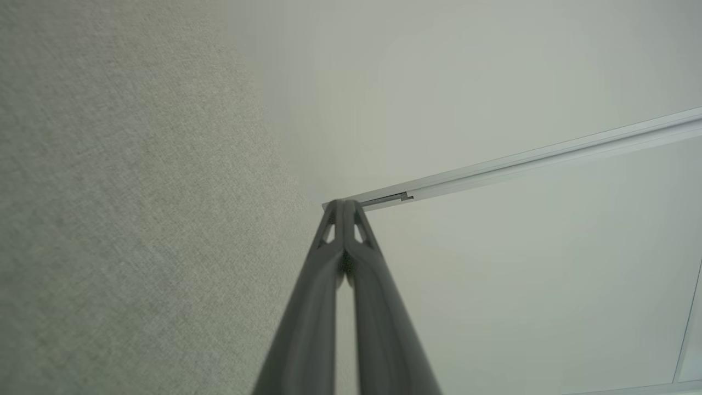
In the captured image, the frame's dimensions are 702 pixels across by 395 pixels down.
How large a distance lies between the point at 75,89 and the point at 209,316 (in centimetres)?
16.0

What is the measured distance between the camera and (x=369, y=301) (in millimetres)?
65

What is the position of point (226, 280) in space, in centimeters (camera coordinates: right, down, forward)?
(-9.7, 7.3, 20.7)

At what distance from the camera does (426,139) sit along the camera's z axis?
0.603 m

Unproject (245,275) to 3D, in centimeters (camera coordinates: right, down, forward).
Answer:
(-9.0, 7.5, 22.7)

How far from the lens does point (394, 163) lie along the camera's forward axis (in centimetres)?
66.3

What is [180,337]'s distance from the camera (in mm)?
162

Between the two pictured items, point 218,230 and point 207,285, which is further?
point 218,230

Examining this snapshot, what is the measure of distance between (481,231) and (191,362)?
2.100ft

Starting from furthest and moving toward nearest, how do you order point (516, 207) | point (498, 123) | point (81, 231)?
point (516, 207) → point (498, 123) → point (81, 231)

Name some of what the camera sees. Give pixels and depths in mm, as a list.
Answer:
- bench cloth (110,220): 141 mm

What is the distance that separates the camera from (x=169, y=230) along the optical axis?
0.173 metres

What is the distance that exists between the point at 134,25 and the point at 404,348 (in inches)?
10.35

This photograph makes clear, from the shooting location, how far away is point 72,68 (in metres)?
0.141

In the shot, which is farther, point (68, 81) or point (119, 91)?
point (119, 91)

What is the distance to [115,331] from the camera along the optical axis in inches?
5.14

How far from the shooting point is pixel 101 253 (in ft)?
0.439

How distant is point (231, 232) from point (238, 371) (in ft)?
0.345
